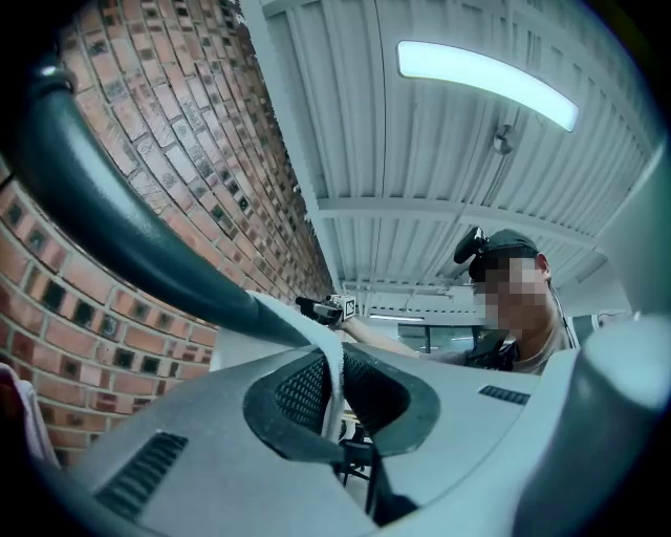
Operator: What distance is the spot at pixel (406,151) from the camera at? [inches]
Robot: Roughly 41.5 inches from the viewpoint.
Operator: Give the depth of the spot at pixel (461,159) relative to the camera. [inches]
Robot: 37.6 inches from the camera.
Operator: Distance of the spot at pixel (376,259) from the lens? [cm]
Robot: I'd estimate 234.7 centimeters.
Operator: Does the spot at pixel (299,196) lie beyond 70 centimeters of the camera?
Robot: yes
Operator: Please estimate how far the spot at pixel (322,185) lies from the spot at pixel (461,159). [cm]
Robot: roughly 128.8 centimeters
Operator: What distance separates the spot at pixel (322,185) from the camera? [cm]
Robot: Maybe 147.6 centimeters.
